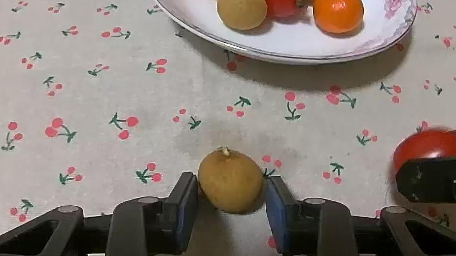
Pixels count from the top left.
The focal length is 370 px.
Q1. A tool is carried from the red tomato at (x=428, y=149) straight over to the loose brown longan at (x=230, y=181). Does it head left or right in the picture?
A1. left

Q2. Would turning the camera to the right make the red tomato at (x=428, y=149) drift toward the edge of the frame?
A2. no

